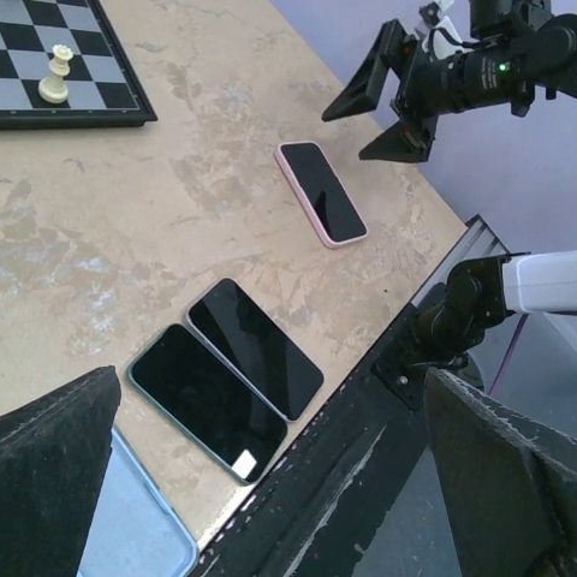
- How long is the pink phone @ (321,192), as best you can tell?
[A] 7.4 centimeters
[B] 32.6 centimeters
[C] 3.5 centimeters
[D] 15.5 centimeters
- D
- Ranking the blue case and the pink phone @ (321,192) by distance from the camera, which comes out farther?
[A] the blue case
[B] the pink phone
- B
- Tell me the distance from the viewpoint to the pink-cased phone @ (327,241).
[A] 62.3 centimeters
[B] 164.5 centimeters
[C] 38.4 centimeters
[D] 101.2 centimeters
- A
